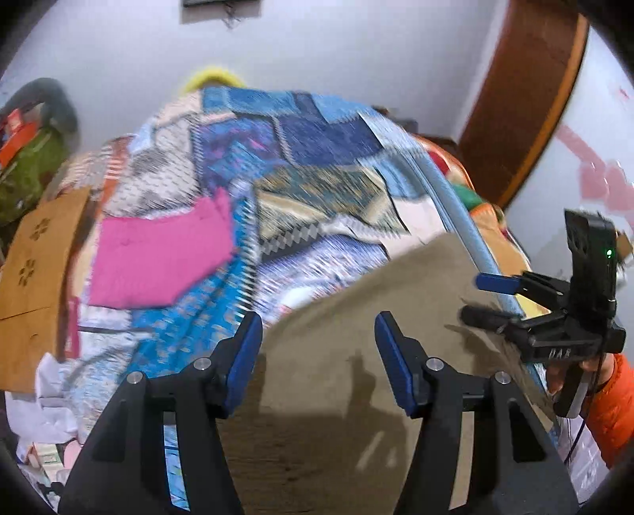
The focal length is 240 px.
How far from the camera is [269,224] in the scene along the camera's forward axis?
312 mm

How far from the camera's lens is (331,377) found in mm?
175

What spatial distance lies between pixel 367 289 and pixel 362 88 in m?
1.639

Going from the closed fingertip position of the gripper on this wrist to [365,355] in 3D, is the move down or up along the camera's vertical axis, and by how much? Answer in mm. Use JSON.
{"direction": "down", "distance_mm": 49}

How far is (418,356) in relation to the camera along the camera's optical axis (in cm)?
8.0

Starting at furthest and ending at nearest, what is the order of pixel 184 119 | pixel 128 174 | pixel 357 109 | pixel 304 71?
pixel 304 71 → pixel 357 109 → pixel 184 119 → pixel 128 174

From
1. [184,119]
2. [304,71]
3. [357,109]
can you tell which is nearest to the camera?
[184,119]

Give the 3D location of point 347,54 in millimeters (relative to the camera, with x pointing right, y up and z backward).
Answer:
(176, 1230, -1114)

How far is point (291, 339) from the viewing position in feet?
0.637

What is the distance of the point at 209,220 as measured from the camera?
33.0 centimetres

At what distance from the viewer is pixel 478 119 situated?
5.290 ft

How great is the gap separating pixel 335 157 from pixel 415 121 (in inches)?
55.46

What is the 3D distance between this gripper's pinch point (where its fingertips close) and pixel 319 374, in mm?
75

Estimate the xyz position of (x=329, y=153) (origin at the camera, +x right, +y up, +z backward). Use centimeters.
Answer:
(2.4, 22.0, -49.6)

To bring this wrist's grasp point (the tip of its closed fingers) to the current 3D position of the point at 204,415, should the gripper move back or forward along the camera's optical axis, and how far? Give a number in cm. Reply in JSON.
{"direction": "back", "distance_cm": 8.0}

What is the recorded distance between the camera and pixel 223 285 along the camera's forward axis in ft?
0.881

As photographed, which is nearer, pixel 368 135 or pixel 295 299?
pixel 295 299

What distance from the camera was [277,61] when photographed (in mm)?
1034

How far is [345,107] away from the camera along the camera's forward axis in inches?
22.08

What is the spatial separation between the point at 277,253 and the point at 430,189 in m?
0.340

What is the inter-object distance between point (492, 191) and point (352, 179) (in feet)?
6.648

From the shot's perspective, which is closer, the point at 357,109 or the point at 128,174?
the point at 128,174

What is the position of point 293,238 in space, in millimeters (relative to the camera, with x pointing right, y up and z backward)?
(-30, 20, -287)

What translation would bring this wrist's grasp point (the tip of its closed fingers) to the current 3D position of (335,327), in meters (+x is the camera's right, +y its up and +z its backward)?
(0.014, -0.027, -0.074)

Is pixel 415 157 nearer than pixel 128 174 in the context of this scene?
No

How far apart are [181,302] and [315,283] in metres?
0.169

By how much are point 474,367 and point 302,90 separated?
5.123 ft
